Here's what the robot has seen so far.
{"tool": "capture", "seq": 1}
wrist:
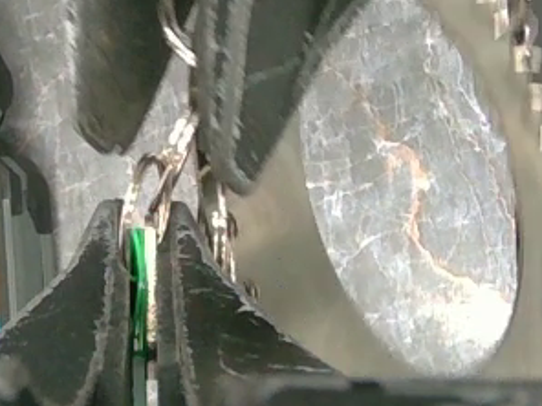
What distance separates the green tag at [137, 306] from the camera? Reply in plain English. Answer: Along the camera's viewing axis, the green tag at [137, 306] is 3.8 inches out.
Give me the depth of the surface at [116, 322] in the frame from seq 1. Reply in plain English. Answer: The image puts the surface at [116, 322] in the frame from seq 1 at a depth of 3.5 inches.
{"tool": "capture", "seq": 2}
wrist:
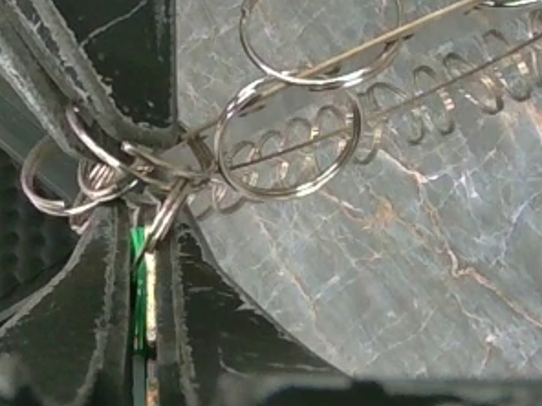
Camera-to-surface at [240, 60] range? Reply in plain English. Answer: From the lens, the surface at [240, 60] is about 18.1 inches away.
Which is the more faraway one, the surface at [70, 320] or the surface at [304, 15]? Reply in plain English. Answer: Between the surface at [70, 320] and the surface at [304, 15], the greater distance from the camera belongs to the surface at [304, 15].
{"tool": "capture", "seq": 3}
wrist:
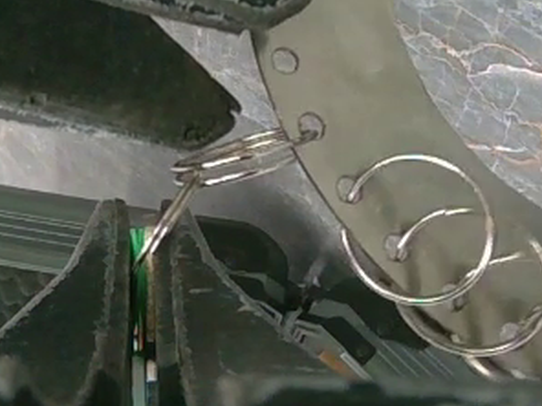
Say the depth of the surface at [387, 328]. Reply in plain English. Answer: The camera is separated from the surface at [387, 328] by 15.1 inches.
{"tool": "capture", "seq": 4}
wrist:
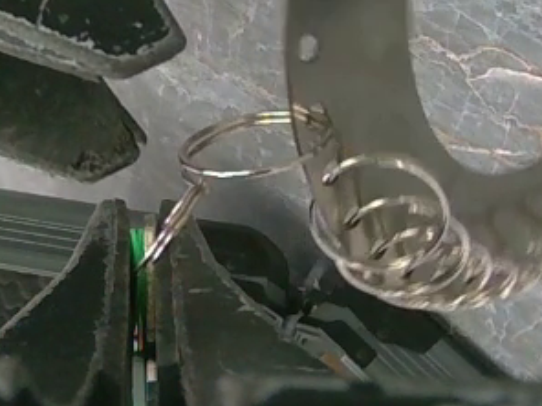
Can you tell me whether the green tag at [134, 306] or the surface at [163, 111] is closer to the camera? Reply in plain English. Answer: Looking at the green tag at [134, 306] and the surface at [163, 111], what sits nearer the lens is the green tag at [134, 306].
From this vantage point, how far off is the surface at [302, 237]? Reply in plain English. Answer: The z-distance from the camera to the surface at [302, 237] is 17.3 inches.
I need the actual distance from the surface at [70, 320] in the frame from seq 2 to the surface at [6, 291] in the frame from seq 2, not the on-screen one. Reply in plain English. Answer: The surface at [6, 291] in the frame from seq 2 lies at a distance from the surface at [70, 320] in the frame from seq 2 of about 19.3 inches.
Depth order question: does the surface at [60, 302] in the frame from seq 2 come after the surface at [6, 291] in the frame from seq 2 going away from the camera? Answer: No.
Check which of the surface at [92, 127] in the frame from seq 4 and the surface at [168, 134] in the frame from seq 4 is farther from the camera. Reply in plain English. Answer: Comparing how far the surface at [92, 127] in the frame from seq 4 and the surface at [168, 134] in the frame from seq 4 are from the camera, the farther is the surface at [168, 134] in the frame from seq 4.
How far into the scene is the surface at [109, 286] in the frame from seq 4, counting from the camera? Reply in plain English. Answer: The image puts the surface at [109, 286] in the frame from seq 4 at a depth of 3.9 inches.
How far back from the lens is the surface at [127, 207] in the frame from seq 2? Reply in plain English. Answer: Measured from the camera, the surface at [127, 207] in the frame from seq 2 is 5.1 inches away.
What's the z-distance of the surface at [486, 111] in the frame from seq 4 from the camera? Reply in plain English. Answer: Looking through the camera, the surface at [486, 111] in the frame from seq 4 is about 11.9 inches away.
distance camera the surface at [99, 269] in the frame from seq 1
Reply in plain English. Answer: The surface at [99, 269] in the frame from seq 1 is at a depth of 4.1 inches.
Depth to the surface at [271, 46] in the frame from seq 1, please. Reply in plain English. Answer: From the lens, the surface at [271, 46] in the frame from seq 1 is about 4.6 inches away.
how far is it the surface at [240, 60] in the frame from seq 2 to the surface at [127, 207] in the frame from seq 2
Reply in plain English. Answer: From the surface at [240, 60] in the frame from seq 2 to the surface at [127, 207] in the frame from seq 2 it is 13.4 inches.
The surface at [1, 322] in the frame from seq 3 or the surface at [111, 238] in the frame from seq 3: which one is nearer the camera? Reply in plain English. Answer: Comparing the surface at [1, 322] in the frame from seq 3 with the surface at [111, 238] in the frame from seq 3, the nearer to the camera is the surface at [111, 238] in the frame from seq 3.
